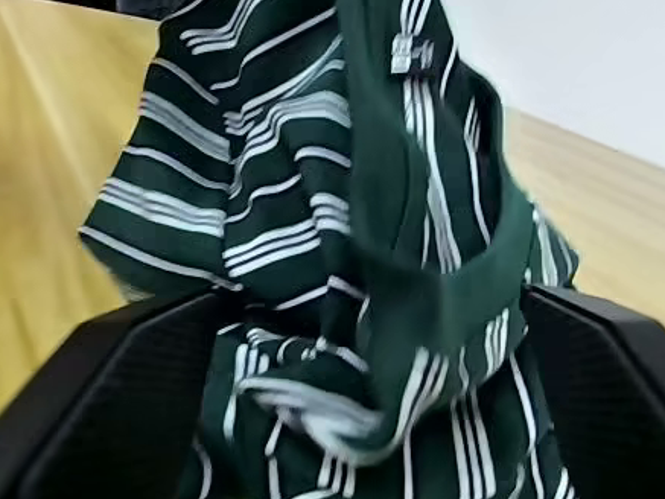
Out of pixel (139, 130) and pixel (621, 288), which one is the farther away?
pixel (621, 288)
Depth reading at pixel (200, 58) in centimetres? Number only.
15.8
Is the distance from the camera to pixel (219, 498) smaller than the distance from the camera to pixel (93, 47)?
yes
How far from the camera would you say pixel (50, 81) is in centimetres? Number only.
42.7
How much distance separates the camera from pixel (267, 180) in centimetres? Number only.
13.9
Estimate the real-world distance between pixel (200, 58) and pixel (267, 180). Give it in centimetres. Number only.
5.3
